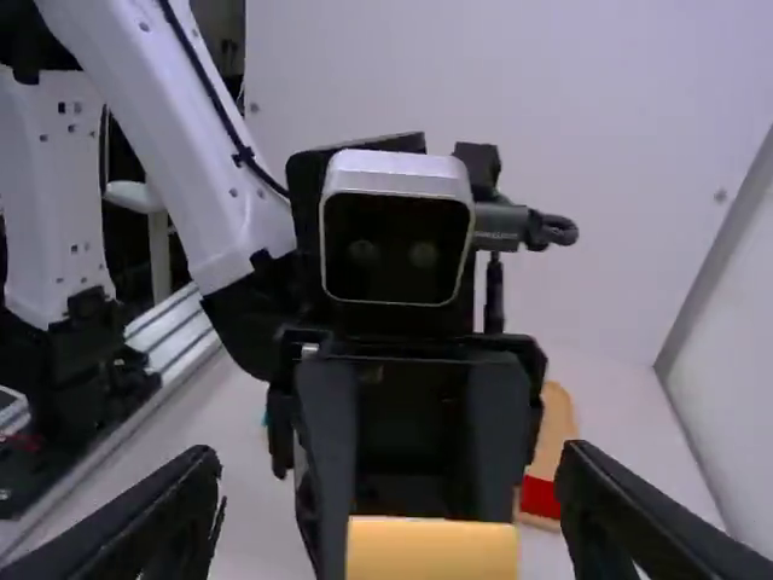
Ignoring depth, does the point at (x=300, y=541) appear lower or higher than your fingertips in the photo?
The point at (x=300, y=541) is lower in the photo.
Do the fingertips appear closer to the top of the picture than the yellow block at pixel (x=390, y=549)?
Yes.
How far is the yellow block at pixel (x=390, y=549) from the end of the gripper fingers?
Around 15 mm, I'd say.
